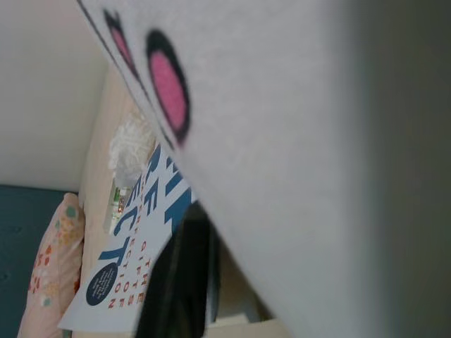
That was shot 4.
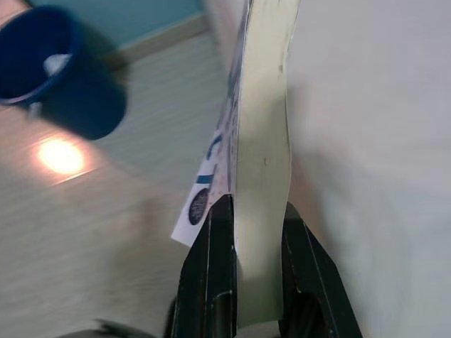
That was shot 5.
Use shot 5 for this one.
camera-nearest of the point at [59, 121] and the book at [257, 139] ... The book at [257, 139]
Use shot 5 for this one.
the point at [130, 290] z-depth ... 73.7 cm
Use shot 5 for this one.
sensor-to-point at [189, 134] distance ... 82.6 cm
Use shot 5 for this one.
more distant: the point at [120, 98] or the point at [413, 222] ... The point at [120, 98]
